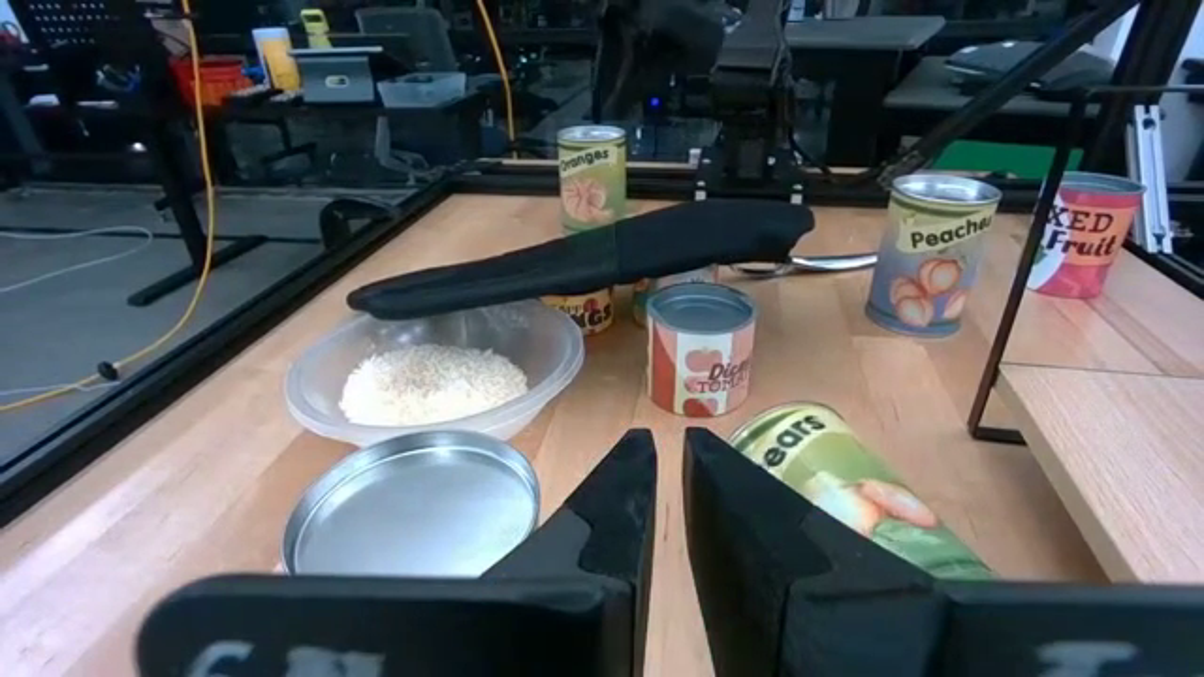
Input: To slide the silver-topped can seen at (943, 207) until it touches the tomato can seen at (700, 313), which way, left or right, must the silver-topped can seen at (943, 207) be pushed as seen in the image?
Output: Left
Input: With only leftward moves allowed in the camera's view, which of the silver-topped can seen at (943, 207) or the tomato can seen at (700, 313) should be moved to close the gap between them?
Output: The silver-topped can
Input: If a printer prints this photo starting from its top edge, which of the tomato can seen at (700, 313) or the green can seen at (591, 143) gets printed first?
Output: The green can
